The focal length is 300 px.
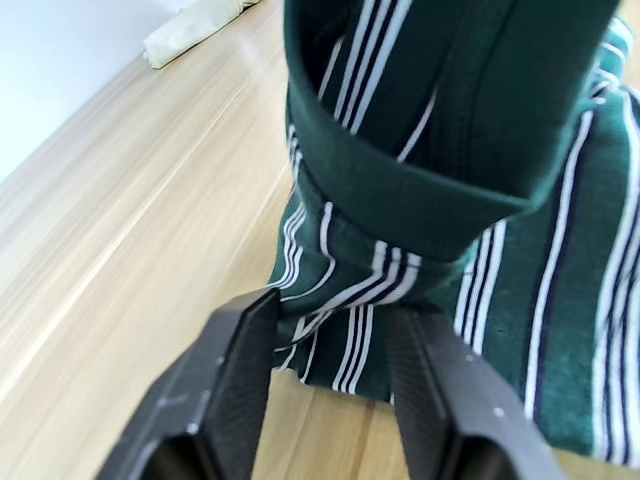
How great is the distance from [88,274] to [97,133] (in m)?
0.33

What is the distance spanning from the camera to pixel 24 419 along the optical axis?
0.17 meters

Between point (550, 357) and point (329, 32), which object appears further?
point (550, 357)

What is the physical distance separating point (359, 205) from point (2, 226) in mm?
529

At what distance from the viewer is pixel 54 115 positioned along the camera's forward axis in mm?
522

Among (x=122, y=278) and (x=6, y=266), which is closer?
(x=122, y=278)

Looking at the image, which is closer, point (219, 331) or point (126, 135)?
point (219, 331)

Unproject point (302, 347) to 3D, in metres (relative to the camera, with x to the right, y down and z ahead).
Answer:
(-0.009, 0.034, 0.119)

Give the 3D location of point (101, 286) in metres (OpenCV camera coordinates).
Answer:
(-0.155, 0.017, 0.211)

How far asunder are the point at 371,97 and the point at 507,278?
0.253 feet

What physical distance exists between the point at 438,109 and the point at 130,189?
12.18 inches

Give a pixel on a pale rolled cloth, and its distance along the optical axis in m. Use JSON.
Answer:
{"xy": [195, 29], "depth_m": 0.488}

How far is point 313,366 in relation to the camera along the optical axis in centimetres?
11.5

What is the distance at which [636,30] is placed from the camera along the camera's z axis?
151mm

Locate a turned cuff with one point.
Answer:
(419,189)

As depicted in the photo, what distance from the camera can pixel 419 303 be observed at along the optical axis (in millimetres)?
75

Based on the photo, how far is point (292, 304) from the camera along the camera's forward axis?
0.307 feet

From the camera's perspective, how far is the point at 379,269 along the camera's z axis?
7.3cm

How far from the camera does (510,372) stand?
3.61 inches
